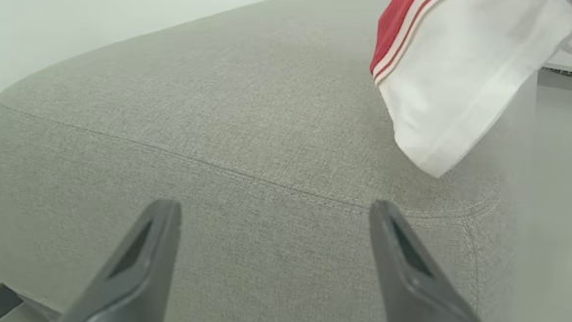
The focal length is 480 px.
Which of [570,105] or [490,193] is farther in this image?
[570,105]

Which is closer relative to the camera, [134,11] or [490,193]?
[490,193]

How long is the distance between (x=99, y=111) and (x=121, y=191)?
8.5cm

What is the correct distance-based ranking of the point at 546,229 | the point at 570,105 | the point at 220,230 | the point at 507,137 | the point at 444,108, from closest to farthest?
the point at 444,108, the point at 220,230, the point at 507,137, the point at 546,229, the point at 570,105

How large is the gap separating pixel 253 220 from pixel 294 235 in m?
0.035

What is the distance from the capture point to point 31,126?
44.7 cm

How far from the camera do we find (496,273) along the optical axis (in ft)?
1.133

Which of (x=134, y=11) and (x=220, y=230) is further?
(x=134, y=11)

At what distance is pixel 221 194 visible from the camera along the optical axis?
0.371 m

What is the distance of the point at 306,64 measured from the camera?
0.507m

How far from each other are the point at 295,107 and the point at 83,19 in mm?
388

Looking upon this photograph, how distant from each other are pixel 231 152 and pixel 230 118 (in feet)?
0.137

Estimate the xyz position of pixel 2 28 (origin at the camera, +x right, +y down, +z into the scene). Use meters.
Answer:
(-0.329, -0.155, 0.545)

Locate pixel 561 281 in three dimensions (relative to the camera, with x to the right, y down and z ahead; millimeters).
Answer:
(465, 203, 790)

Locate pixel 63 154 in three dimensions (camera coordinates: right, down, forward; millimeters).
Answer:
(-203, -6, 427)

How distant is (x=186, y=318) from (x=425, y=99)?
0.275 metres

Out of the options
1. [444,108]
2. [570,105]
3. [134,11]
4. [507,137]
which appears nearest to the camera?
[444,108]

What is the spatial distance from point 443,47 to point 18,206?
42.2 cm

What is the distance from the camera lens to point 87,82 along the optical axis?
0.476 meters

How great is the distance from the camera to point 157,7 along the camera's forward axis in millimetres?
762

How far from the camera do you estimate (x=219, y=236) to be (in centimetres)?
37.1

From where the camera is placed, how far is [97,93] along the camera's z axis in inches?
17.95

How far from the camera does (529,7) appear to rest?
291 mm
